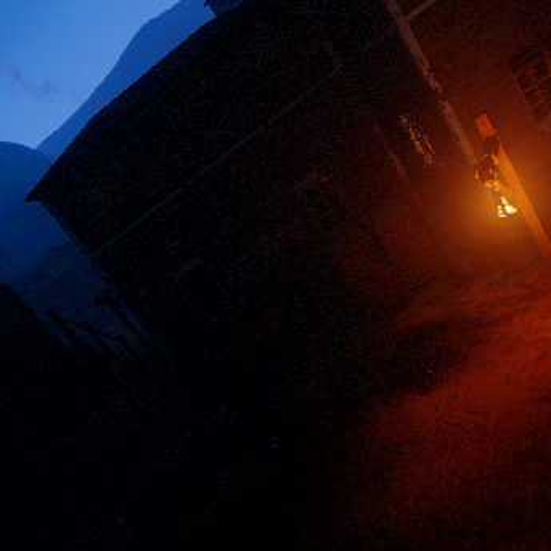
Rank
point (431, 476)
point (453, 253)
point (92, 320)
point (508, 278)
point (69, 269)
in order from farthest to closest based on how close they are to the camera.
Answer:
point (69, 269) → point (92, 320) → point (453, 253) → point (508, 278) → point (431, 476)

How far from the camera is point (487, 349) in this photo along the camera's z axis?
8.93m

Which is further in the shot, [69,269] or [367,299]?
[69,269]

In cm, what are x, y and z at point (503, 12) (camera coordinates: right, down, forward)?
(410, -472, 1047)

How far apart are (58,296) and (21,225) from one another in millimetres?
34579

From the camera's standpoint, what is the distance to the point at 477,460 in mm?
6925

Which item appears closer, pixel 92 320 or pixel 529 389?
pixel 529 389

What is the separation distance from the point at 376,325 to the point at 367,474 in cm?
461

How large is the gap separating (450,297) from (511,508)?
18.7 ft

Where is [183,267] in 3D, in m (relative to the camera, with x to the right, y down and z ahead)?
(-2.54, -0.15, 13.96)

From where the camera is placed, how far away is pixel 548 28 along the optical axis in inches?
417

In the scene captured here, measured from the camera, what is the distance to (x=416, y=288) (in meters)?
12.4

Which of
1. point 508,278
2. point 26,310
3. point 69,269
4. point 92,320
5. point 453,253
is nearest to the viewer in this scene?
point 508,278

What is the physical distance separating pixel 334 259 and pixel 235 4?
2678 centimetres

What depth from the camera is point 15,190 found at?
254 feet

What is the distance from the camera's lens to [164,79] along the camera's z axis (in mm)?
13012

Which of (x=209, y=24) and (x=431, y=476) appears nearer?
(x=431, y=476)

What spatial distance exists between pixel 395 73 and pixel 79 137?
26.9 feet

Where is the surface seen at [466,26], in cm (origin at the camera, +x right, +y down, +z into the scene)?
(346, -449, 1046)

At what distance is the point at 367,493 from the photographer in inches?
295

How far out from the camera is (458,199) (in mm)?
12816

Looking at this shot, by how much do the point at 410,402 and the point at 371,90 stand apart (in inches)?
343

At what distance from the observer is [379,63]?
12.4m
